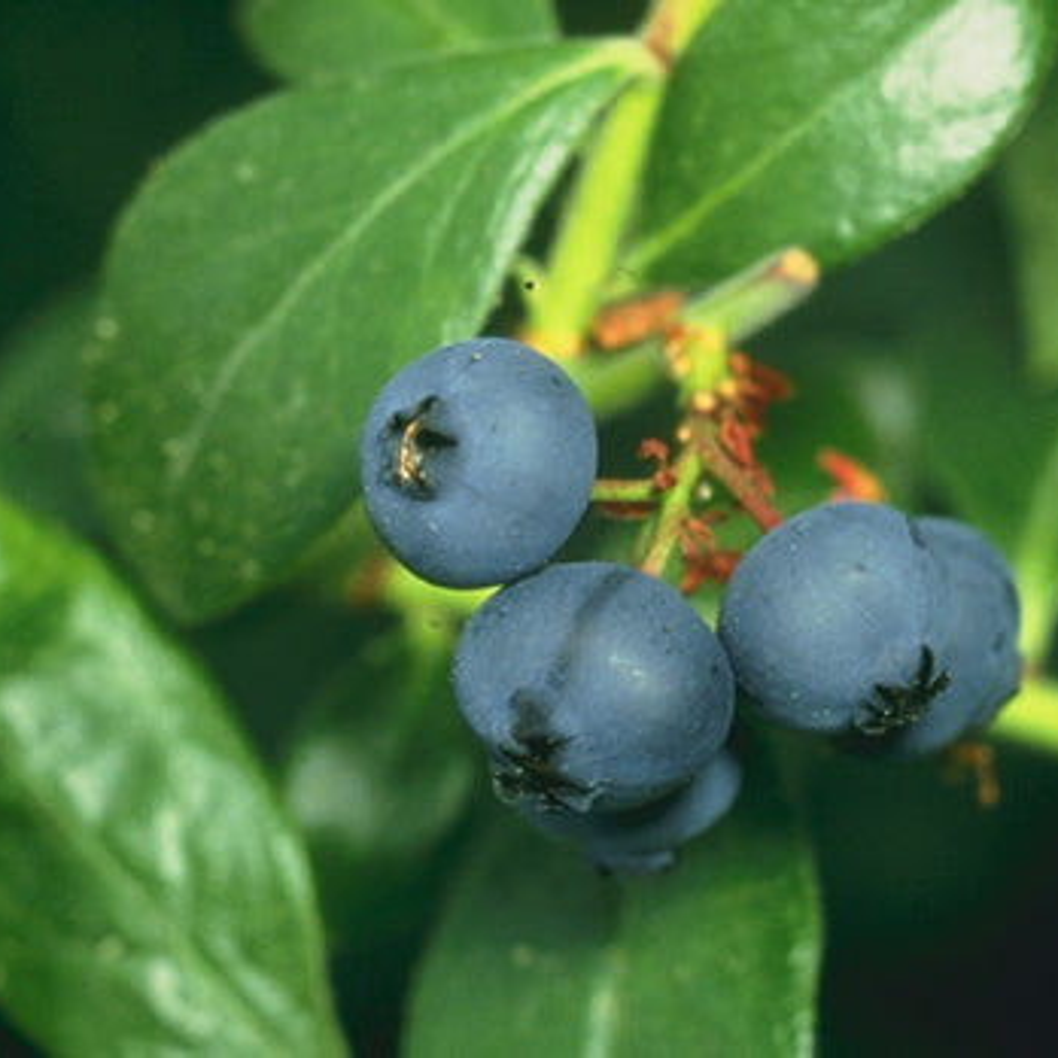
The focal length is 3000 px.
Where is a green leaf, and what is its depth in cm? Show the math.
Location: (308, 296)
Edge pixels: (114, 533), (551, 47)
Apparent size = √((551 - 114)² + (533 - 47)²) = 654 px
True size ≈ 2.9 cm
Distance = focal length × true size / apparent size = 3000 × 2.9 / 654 = 13.3 cm
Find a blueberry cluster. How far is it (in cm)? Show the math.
Location: (633, 643)
Edge pixels: (366, 509), (986, 722)
Apparent size = √((986 - 366)² + (722 - 509)²) = 656 px
True size ≈ 2.5 cm
Distance = focal length × true size / apparent size = 3000 × 2.5 / 656 = 11.4 cm
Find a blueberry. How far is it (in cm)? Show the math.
Location: (591, 688)
Edge pixels: (454, 664), (734, 709)
Apparent size = √((734 - 454)² + (709 - 664)²) = 284 px
True size ≈ 1.1 cm
Distance = focal length × true size / apparent size = 3000 × 1.1 / 284 = 11.6 cm
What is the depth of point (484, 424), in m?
0.115
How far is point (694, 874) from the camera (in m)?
0.139
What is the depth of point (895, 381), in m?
0.188
